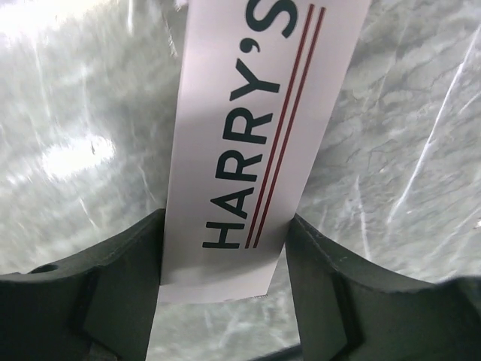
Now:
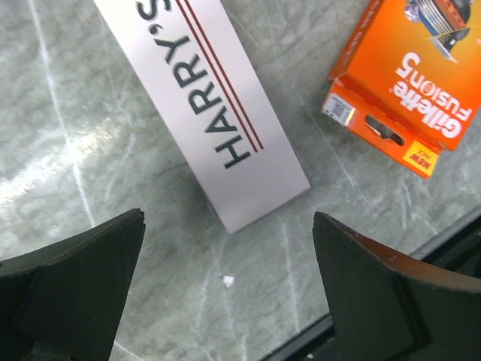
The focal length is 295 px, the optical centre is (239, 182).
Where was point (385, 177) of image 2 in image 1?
out of view
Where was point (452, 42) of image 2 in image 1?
out of view
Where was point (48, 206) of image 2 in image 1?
[409, 102]
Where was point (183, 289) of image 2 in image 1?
[447, 220]
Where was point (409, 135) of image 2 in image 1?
out of view
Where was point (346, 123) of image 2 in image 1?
out of view
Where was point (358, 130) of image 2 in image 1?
out of view
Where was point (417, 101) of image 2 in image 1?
out of view
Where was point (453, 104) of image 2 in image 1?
out of view
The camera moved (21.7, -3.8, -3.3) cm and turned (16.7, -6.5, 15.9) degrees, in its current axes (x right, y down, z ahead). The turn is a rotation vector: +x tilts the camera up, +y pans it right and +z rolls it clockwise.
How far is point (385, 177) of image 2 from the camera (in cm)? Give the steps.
Match in image 1: out of view, so can't triangulate
Depth ≈ 22.3 cm
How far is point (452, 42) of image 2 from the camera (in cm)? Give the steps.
Match in image 1: out of view, so can't triangulate
Depth ≈ 19.0 cm
